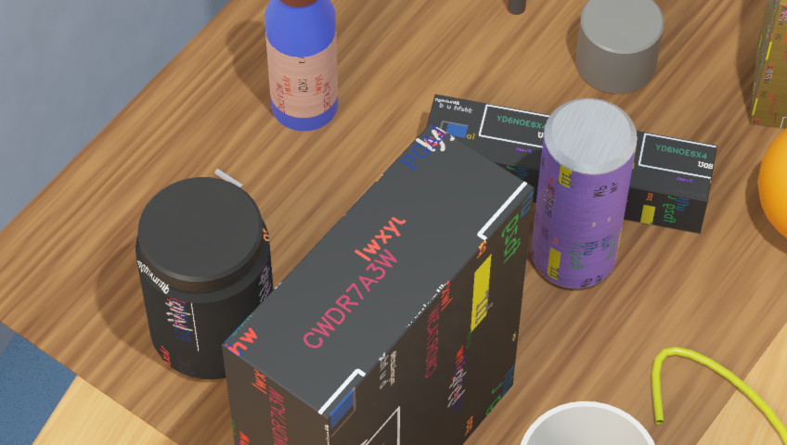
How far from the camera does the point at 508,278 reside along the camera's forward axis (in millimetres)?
1148

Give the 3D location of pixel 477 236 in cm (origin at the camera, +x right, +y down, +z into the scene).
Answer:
(4.3, 0.7, 108.0)

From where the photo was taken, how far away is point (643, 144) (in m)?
1.33

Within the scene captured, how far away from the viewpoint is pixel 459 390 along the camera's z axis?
118.8cm

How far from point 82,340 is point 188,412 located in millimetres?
83

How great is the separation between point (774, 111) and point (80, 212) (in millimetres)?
446

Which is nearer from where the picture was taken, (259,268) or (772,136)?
(259,268)

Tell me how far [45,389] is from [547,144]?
934 millimetres

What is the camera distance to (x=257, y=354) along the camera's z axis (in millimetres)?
1043

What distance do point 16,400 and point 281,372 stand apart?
103.1 cm

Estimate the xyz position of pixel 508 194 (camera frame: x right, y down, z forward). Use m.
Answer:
(0.059, -0.015, 1.095)

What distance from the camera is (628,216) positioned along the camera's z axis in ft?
4.39

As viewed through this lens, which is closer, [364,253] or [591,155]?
[364,253]

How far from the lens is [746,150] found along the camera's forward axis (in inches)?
53.99

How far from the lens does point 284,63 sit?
132.1 centimetres

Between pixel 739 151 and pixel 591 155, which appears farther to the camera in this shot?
pixel 739 151

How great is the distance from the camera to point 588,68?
54.55 inches
